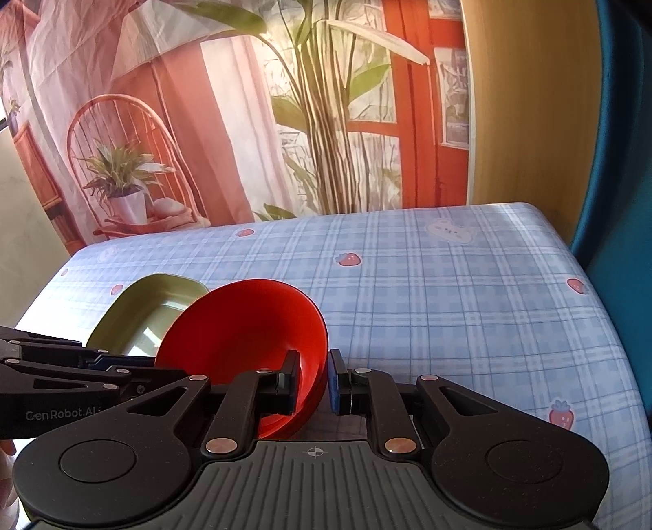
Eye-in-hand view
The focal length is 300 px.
What depth does the camera see pixel (505, 140) at in m? About 0.382 metres
What distance separates pixel (353, 207) from the camera in m? About 0.509 metres
Length of the straight line joining pixel (252, 133) and pixel (569, 370) in m? About 0.531 metres
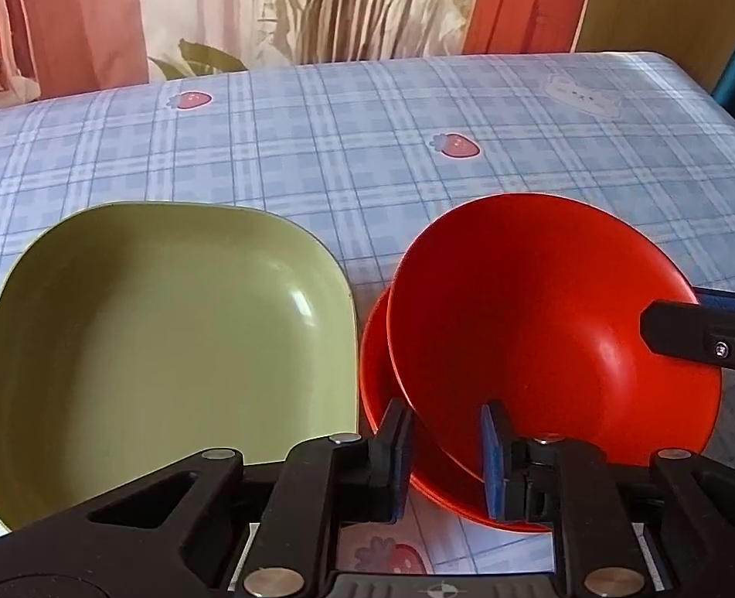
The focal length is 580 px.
What depth does the camera see pixel (579, 343) at in m? About 0.213 metres
What distance separates pixel (214, 25) from the camera in m? About 0.416 metres
Length of the straight line joining pixel (214, 25) and pixel (574, 145) in m? About 0.294 metres
